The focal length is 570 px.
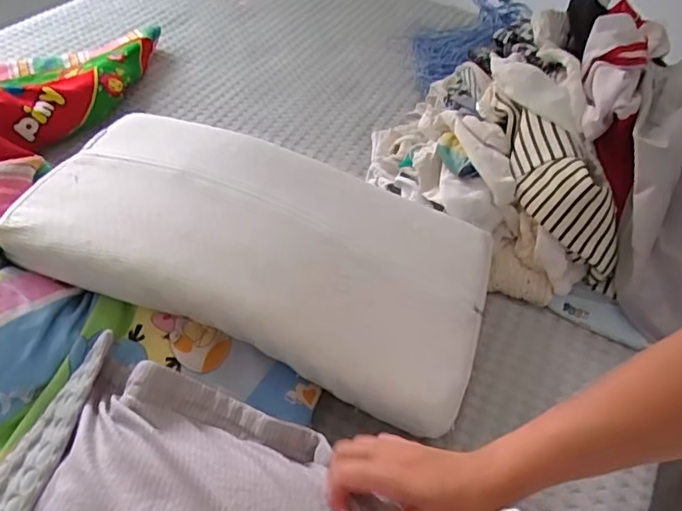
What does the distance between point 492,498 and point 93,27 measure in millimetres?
1361

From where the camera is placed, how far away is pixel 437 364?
2.097 feet

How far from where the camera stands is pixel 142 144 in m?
0.766

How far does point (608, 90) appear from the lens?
75.2 centimetres

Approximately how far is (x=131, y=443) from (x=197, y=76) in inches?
35.87

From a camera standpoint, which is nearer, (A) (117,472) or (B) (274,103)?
(A) (117,472)

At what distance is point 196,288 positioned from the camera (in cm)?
59.7

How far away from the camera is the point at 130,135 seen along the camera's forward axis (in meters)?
0.789

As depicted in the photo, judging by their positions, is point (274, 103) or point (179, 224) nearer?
point (179, 224)

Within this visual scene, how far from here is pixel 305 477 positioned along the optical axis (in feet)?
1.657

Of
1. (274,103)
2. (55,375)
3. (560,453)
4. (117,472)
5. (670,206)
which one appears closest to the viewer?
(560,453)

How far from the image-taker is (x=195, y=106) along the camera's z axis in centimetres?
113.0

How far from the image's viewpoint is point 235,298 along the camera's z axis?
1.977 feet

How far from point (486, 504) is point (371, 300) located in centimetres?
28.3

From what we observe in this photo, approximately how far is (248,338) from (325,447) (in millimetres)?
147

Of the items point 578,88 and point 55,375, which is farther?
point 578,88

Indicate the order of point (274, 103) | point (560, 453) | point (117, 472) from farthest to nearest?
1. point (274, 103)
2. point (117, 472)
3. point (560, 453)

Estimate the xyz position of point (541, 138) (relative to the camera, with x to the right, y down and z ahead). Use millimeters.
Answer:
(277, -161, 783)

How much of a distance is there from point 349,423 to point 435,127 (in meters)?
0.491

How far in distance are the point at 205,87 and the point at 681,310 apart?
3.087 feet

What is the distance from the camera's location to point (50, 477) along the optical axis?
1.651 ft

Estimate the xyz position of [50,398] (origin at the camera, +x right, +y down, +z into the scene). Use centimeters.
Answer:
(-30.3, 14.9, 58.8)

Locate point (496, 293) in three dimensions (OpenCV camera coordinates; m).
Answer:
(0.226, 0.056, 0.819)
